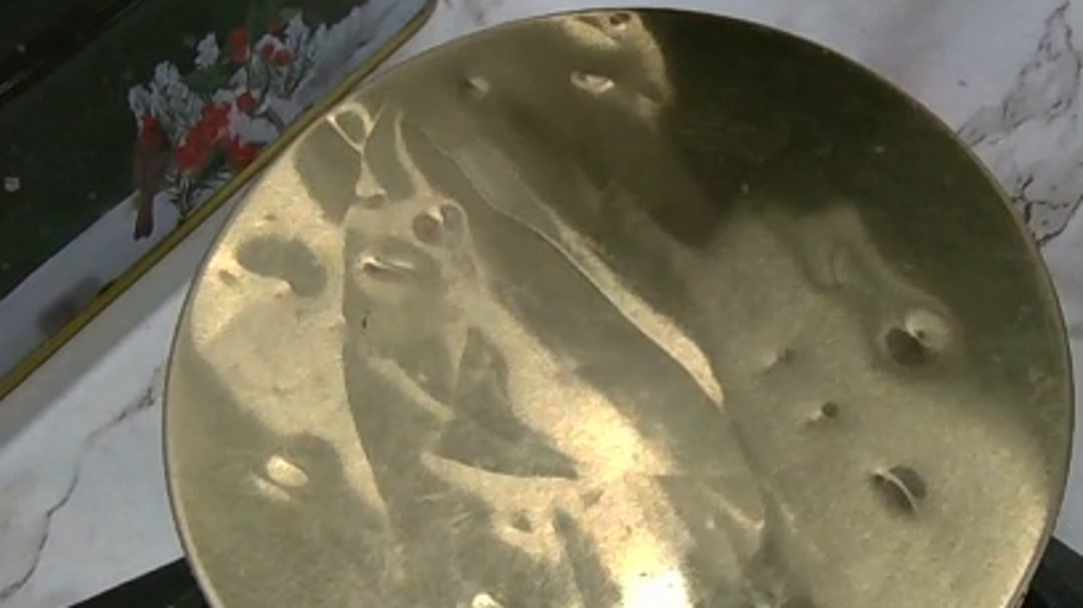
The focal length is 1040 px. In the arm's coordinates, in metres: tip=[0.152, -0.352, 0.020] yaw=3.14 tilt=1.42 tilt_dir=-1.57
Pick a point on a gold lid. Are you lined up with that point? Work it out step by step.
Gold lid: pixel (619, 423)
Going straight down, the gripper lands at: (646, 503)
Offset right in the picture: about 0.000 m
Offset up in the picture: about -0.019 m (measured parallel to the ground, though from here the point appears above the landing spot)
Picture right, in the arm's axes = (cos(yaw), sin(yaw)) = (cos(3.14), sin(3.14)) = (-1.000, 0.002)
Picture up, in the arm's axes = (-sin(yaw), cos(yaw)) = (-0.002, -1.000)
Move = offset right * picture right + offset up * picture up = 0.000 * (-1.000, 0.002) + (-0.019) * (-0.002, -1.000) = (0.000, 0.019) m
Target = tip + move = (0.152, -0.352) + (0.000, 0.019) = (0.152, -0.333) m
Distance to move = sqrt(0.000^2 + 0.019^2) = 0.019 m
Lined up (within 0.02 m)? 0.019 < 0.02, so yes
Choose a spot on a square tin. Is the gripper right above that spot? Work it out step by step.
Square tin: pixel (78, 173)
Going straight down, the gripper lands at: (646, 503)
Offset right in the picture: about -0.088 m
Offset up in the picture: about 0.047 m
Picture right, in the arm's axes = (cos(yaw), sin(yaw)) = (cos(3.14), sin(3.14)) = (-1.000, 0.002)
Picture up, in the arm's axes = (-sin(yaw), cos(yaw)) = (-0.002, -1.000)
Move = offset right * picture right + offset up * picture up = -0.088 * (-1.000, 0.002) + 0.047 * (-0.002, -1.000) = (0.088, -0.047) m
Target = tip + move = (0.152, -0.352) + (0.088, -0.047) = (0.240, -0.399) m
Distance to move = sqrt(0.088^2 + (-0.047)^2) = 0.100 m
Lined up (within 0.02 m)? 0.100 >= 0.02, so no
